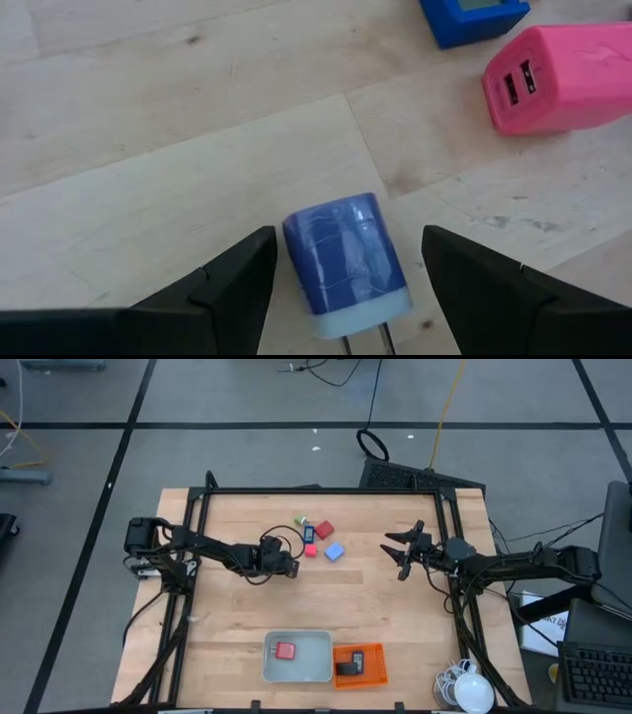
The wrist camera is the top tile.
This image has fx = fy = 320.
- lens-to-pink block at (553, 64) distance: 106 mm
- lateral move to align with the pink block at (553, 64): 68 mm right
